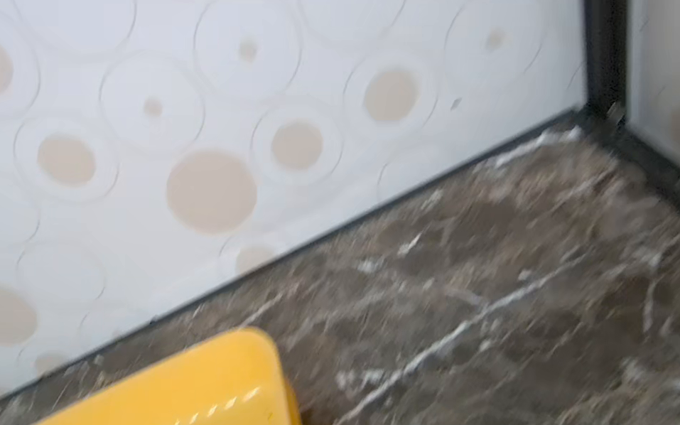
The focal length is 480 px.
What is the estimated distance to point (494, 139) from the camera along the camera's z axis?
588 mm

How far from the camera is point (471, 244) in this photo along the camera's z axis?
476 millimetres

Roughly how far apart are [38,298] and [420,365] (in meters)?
0.486

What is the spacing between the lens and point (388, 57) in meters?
0.511

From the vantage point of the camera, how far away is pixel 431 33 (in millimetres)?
507

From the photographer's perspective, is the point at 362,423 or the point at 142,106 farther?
the point at 142,106

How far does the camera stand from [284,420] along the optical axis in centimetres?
32.6

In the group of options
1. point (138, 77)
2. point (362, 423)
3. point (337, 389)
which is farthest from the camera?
point (138, 77)

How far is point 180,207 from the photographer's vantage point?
55.0 cm

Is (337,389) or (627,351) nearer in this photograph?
(627,351)

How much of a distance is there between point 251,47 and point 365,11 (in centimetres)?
11.3

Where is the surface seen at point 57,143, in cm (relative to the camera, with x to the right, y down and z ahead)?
(-29.9, -6.7, 48.1)

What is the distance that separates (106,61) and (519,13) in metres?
0.404

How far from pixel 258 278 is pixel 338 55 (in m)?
0.246

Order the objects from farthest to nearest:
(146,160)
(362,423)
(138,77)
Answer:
1. (146,160)
2. (138,77)
3. (362,423)

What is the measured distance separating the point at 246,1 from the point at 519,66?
28.9 cm

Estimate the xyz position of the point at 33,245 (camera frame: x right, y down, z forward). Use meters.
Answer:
(-0.367, 0.037, 0.532)

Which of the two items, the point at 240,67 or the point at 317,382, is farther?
the point at 240,67

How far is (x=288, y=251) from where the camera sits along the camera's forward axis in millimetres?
608

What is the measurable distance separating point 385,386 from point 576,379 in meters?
0.140

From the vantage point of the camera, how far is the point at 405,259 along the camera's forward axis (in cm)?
49.4

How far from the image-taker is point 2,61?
0.430m

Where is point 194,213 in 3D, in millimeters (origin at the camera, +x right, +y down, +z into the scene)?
(-176, 3, 559)
